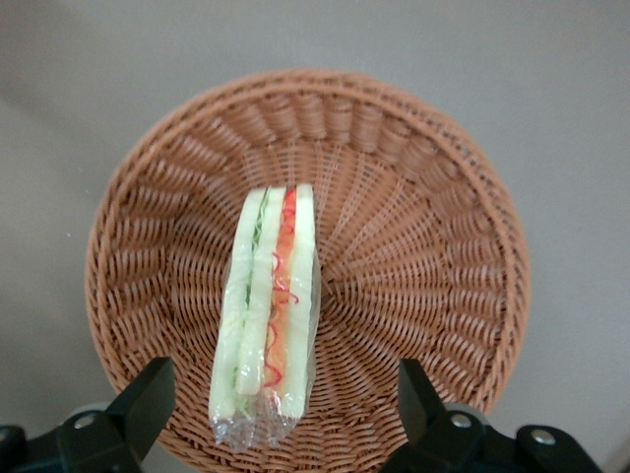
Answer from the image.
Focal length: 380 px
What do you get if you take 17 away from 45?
Twenty-eight

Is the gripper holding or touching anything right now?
It isn't holding anything

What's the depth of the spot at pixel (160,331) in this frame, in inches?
It's 11.5 inches away.

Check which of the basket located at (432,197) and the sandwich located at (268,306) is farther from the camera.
The basket is the more distant one.

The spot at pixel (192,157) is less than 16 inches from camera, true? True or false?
true

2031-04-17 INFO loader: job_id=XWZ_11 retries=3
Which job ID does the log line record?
The log line records the job ID XWZ_11.

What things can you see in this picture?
There is a wrapped sandwich in a round woven basket on a grey surface, with two black gripper fingers at the bottom edge.

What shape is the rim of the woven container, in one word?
Round

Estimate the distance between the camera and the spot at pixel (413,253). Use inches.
Somewhere near 11.2 inches.

